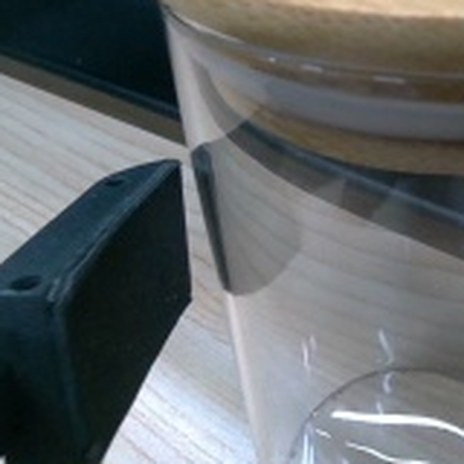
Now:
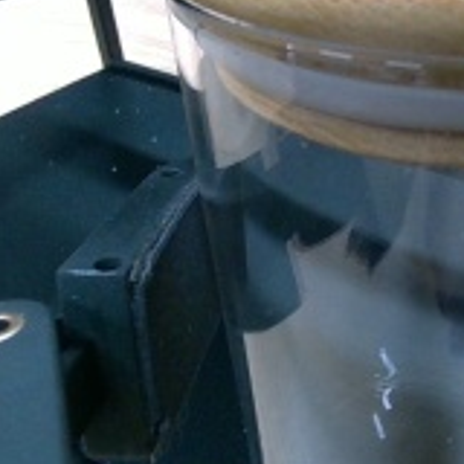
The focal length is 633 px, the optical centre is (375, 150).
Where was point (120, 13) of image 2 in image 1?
out of view
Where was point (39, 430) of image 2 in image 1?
on the gripper
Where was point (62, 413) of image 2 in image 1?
on the gripper
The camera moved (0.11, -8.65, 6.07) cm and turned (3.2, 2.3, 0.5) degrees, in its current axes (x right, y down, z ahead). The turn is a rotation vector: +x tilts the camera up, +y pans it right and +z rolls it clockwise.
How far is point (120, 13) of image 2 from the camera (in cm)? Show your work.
Same point in image 1: out of view, so can't triangulate
Depth: about 51.9 cm
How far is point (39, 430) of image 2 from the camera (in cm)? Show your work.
Same point in image 1: it moves with the camera, so can't triangulate
Depth: about 5.1 cm
